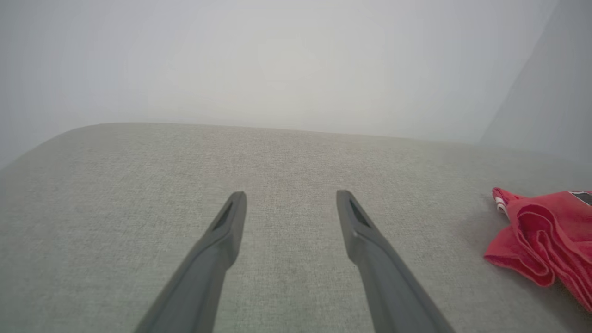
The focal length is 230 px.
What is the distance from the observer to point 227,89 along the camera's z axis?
0.52m

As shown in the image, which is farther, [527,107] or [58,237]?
[527,107]

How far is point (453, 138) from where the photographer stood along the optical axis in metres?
0.67

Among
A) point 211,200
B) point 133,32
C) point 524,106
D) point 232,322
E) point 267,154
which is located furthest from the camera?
point 524,106

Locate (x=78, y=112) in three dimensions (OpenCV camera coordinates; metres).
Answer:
(-0.516, -0.111, 0.517)

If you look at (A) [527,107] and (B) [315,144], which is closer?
(B) [315,144]

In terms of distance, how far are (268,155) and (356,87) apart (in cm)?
34.2

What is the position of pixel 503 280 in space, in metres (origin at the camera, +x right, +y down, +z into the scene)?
(0.183, 0.107, 0.192)

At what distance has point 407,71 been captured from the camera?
54.7cm

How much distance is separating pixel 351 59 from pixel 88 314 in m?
0.57

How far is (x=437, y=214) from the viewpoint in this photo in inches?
9.78

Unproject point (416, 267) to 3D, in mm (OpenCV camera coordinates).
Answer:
(103, 93, 194)

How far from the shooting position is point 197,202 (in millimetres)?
237

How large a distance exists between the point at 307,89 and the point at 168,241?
0.44 meters

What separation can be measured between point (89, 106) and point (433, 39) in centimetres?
81.1

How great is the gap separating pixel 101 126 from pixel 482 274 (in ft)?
1.84

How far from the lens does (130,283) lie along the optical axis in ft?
0.54

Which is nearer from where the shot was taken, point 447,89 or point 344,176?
point 344,176

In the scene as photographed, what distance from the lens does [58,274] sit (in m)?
0.17

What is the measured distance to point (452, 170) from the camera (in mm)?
334

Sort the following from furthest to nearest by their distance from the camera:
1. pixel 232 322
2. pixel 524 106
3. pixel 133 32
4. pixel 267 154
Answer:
1. pixel 524 106
2. pixel 133 32
3. pixel 267 154
4. pixel 232 322

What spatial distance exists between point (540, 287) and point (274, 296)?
0.24 metres

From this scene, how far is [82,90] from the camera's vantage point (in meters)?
0.49
